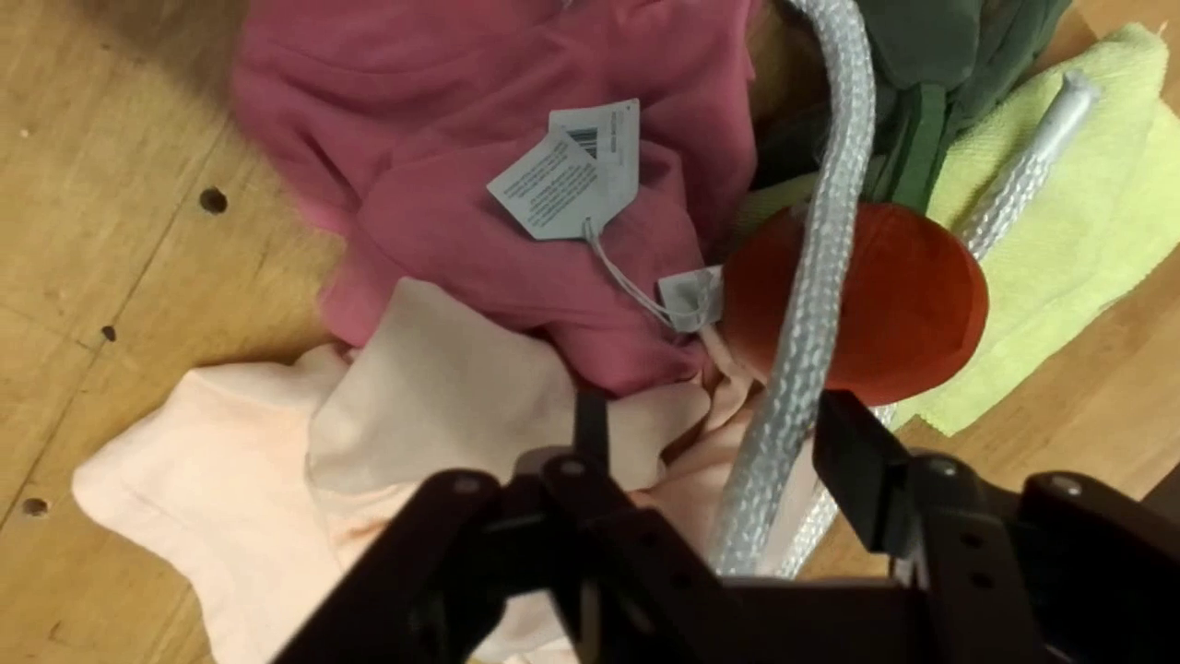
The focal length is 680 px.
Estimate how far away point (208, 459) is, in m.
0.275
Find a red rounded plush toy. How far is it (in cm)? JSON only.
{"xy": [915, 287], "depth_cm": 19.5}
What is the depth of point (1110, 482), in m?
0.348
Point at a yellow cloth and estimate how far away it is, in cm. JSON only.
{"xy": [1095, 231], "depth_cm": 24.0}
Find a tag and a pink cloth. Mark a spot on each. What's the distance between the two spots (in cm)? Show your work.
Tag: pixel (690, 289), depth ≈ 22.2 cm
Pink cloth: pixel (399, 93), depth ≈ 23.6 cm
Gap across the image ≈ 12.1 cm
Depth gap = 23.6 - 22.2 = 1.4 cm
Distance = sqrt(gap across the image^2 + depth gap^2) = sqrt(12.1^2 + 1.4^2) = 12.2 cm
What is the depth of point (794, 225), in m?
0.212
